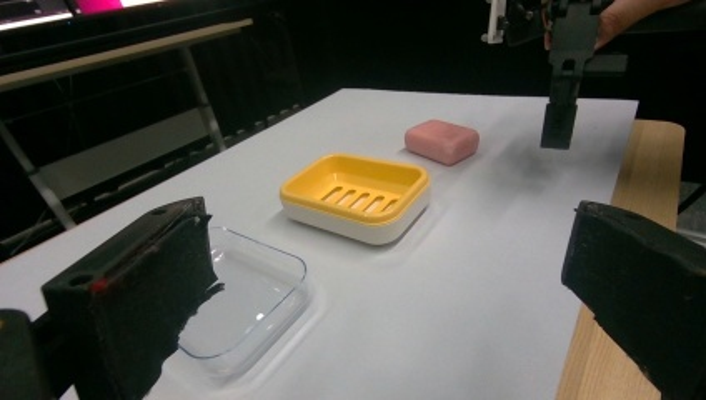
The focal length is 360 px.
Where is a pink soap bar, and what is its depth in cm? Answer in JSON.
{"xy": [442, 140], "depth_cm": 40.2}
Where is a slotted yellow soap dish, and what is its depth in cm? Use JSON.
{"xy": [358, 195], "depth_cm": 36.4}
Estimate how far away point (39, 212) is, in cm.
155.9
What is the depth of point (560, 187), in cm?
34.2
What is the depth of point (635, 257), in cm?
6.8
